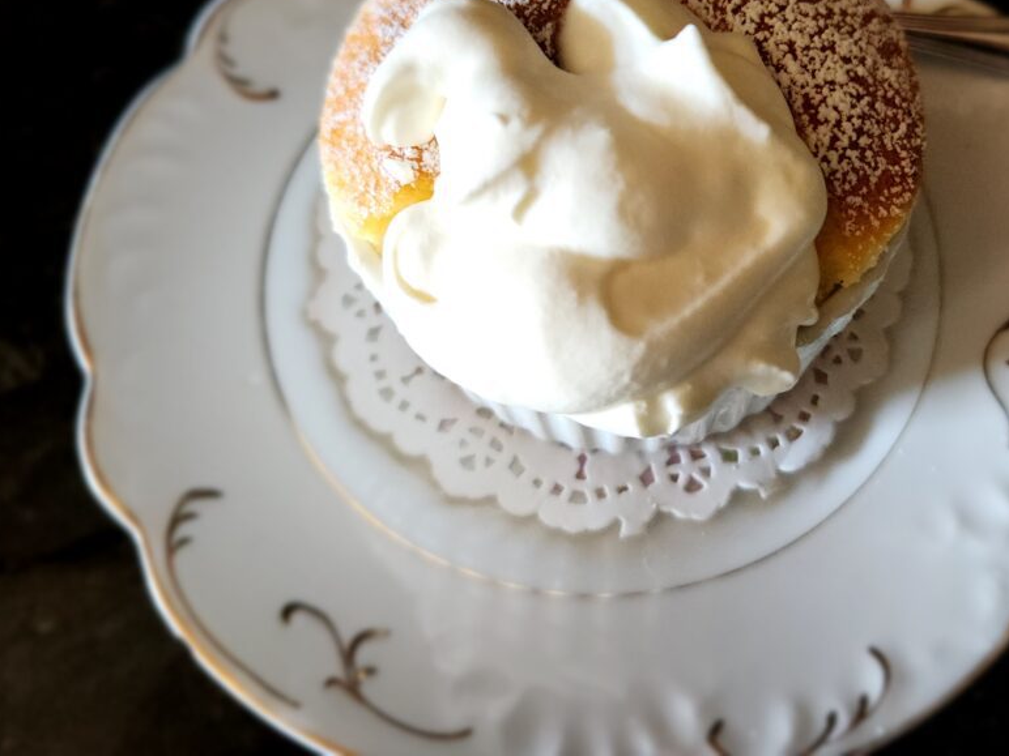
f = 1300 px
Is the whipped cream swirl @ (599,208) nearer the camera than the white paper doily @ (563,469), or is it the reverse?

whipped cream swirl

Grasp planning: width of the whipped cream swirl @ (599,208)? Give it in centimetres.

6.4

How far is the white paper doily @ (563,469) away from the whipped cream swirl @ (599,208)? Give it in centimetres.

6.1

